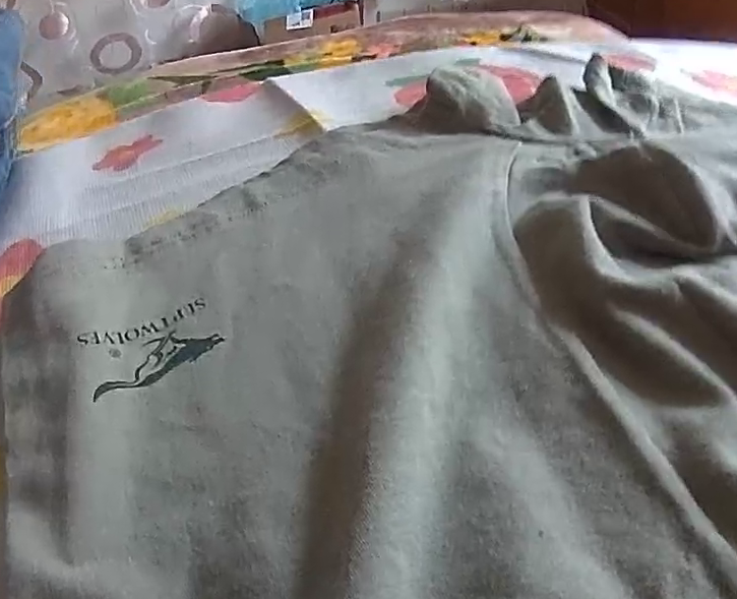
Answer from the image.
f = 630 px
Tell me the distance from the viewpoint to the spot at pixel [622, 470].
Depth: 5 inches.
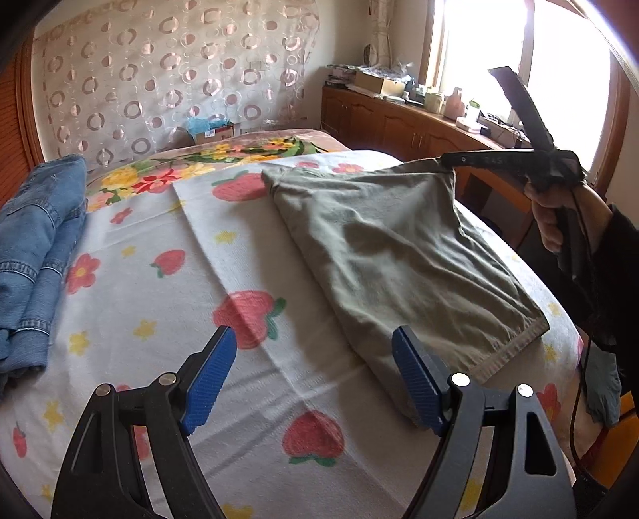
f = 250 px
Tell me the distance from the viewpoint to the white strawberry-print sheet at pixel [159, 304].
Depth: 6 inches.
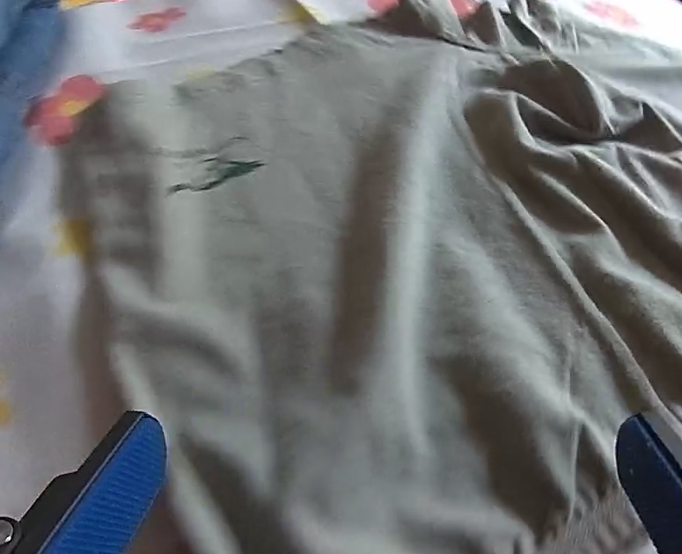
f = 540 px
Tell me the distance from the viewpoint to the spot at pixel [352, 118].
Depth: 9 inches.
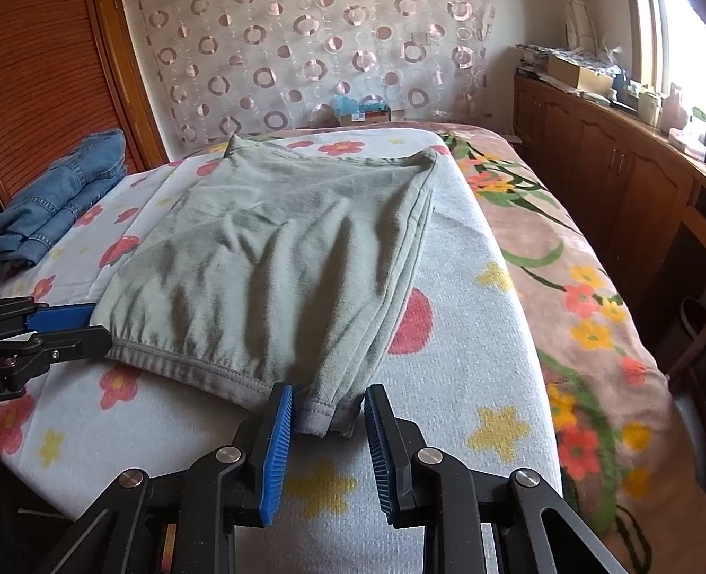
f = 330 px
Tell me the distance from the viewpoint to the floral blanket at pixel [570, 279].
Depth: 20 inches.
